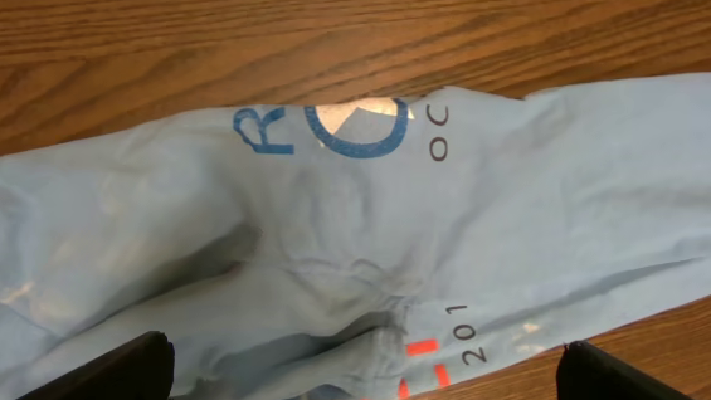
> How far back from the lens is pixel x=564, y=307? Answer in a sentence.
The range from the camera to pixel x=564, y=307 is 260 millimetres.
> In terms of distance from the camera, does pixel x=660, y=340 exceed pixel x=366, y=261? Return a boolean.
true
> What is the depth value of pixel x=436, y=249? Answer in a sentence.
The distance between the lens and pixel x=436, y=249 is 244 millimetres.
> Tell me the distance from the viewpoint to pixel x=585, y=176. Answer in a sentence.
Along the camera's viewing axis, pixel x=585, y=176 is 260 millimetres out.
